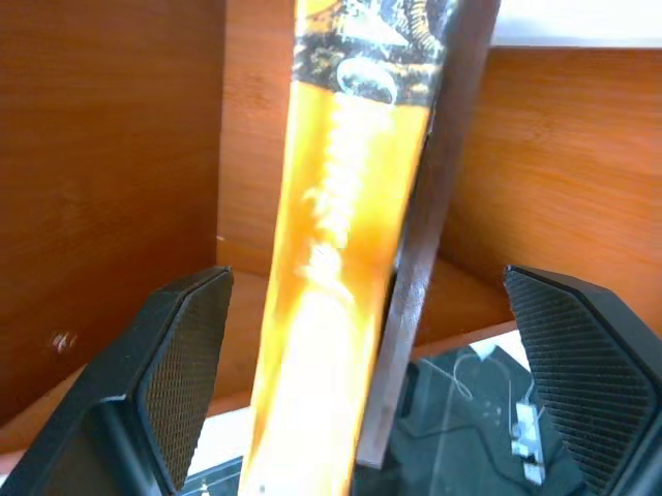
Q: How far does the camera sit from the spot at (352, 317)?
A: I'd say 8.3 cm.
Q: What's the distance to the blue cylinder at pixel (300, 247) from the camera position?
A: I can't find the blue cylinder in this picture.
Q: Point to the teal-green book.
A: I can't answer that: there isn't a teal-green book in the photo.
Q: How far away does the spot at (324, 88) sit from the point where this was shot?
A: The depth is 7.5 cm.
Q: Find an orange-yellow book. Give the pixel, then the depth in cm.
A: (331, 269), 8.2 cm
